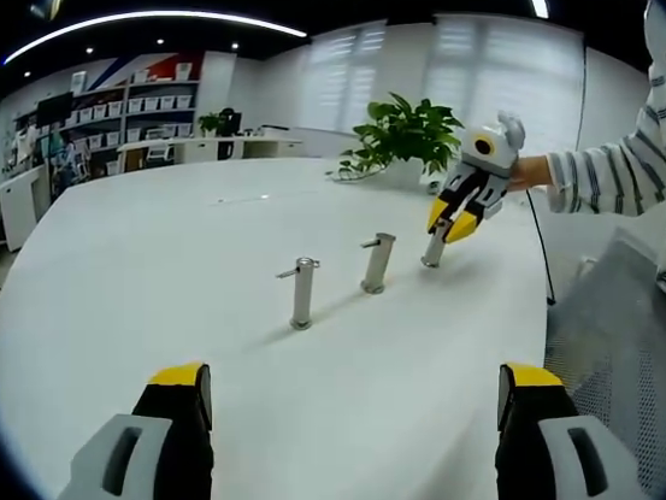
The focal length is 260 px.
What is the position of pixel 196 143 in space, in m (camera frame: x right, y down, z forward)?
(-1.494, -1.150, 2.322)

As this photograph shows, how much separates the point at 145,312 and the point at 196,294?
5.9 cm

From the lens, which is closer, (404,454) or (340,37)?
(404,454)

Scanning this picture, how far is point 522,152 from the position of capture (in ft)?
5.697

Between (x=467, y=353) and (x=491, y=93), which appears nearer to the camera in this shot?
(x=467, y=353)

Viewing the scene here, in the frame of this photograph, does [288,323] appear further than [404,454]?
Yes

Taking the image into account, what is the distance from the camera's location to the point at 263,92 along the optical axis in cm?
438.5

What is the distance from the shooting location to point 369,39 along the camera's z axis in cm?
256.4

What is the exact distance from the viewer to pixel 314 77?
3.388 metres

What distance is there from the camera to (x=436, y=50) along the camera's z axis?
2.018 meters

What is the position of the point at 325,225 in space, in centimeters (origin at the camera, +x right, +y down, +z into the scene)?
(-1.2, -4.1, 43.9)

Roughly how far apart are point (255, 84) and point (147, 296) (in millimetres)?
5852

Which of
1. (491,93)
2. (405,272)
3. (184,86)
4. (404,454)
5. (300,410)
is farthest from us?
(184,86)

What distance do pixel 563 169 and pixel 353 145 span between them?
3.144 metres

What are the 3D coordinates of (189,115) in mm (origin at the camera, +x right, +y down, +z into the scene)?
(-2731, -2528, 3757)

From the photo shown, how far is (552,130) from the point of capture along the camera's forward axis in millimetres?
1459

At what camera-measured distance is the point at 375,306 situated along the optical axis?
0.255 m

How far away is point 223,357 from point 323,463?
106mm

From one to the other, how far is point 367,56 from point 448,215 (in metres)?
3.476

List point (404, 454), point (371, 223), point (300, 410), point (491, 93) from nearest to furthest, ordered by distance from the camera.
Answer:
point (404, 454) → point (300, 410) → point (371, 223) → point (491, 93)

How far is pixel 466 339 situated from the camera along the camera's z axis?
0.221m

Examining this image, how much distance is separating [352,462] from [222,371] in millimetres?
108

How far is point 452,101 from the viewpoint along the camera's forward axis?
209.8cm
